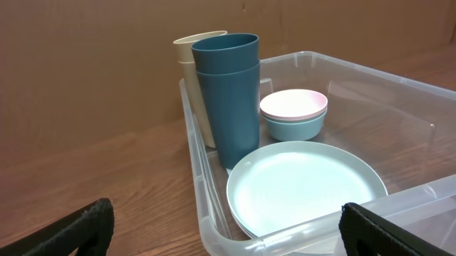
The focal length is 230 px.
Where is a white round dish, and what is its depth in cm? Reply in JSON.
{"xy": [296, 104], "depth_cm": 41.4}
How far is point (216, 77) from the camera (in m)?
0.287
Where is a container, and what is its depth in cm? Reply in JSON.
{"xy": [390, 121], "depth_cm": 31.8}
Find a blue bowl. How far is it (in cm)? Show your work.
Location: (288, 131)
Edge pixels: (269, 129), (322, 124)
Size in the image = √((322 - 269)² + (129 - 124)²) = 53 px
Actual size ≈ 9.0 cm
Depth = focal length × actual size / size in the image = 230 × 9.0 / 53 = 39.1 cm
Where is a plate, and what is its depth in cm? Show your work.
Location: (295, 180)
Edge pixels: (229, 202), (360, 159)
Size in the image = √((360 - 229)² + (202 - 159)²) = 138 px
Actual size ≈ 18.7 cm
Depth = focal length × actual size / size in the image = 230 × 18.7 / 138 = 31.2 cm
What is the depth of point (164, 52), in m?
0.542
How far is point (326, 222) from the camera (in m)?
0.144
